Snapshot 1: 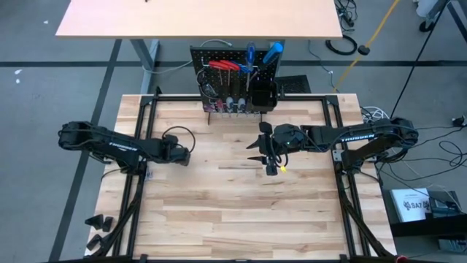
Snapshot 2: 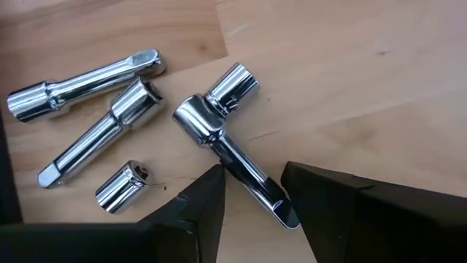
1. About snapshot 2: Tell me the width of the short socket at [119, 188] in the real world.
0.014 meters
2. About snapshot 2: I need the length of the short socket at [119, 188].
0.025 meters
